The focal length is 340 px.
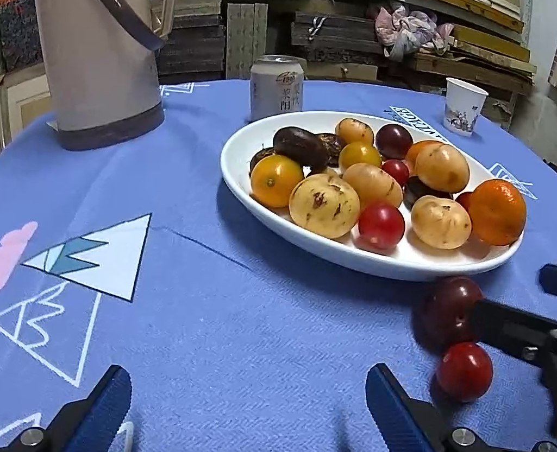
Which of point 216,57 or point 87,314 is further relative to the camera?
point 216,57

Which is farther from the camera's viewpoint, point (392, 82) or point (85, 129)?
point (392, 82)

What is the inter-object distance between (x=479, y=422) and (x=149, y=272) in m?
0.217

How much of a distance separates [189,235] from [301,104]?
25.2cm

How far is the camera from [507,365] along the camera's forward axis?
15.6 cm

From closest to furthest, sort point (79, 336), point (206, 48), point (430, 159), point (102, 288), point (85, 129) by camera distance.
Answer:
1. point (79, 336)
2. point (102, 288)
3. point (430, 159)
4. point (85, 129)
5. point (206, 48)

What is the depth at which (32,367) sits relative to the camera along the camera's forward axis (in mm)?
137

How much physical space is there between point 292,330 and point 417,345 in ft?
0.237

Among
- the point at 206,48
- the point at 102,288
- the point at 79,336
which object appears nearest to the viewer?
the point at 79,336

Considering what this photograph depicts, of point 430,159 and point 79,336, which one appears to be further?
point 430,159

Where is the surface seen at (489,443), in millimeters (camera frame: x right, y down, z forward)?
(112, 103, 118)

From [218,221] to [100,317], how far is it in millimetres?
112

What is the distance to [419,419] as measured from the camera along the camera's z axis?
0.076 m

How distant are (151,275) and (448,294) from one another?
0.176 m

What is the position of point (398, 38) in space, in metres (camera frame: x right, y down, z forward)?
(0.493, -0.781, 1.150)

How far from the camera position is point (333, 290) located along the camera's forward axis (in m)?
0.200

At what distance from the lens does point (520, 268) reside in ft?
0.751

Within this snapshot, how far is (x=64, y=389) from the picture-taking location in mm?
131

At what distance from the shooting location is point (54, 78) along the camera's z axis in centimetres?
32.6

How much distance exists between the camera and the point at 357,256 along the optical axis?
169 millimetres

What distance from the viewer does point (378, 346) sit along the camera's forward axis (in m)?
0.167

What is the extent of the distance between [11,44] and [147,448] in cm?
173.6

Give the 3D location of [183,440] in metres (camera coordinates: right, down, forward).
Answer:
(-0.041, 0.093, 0.120)
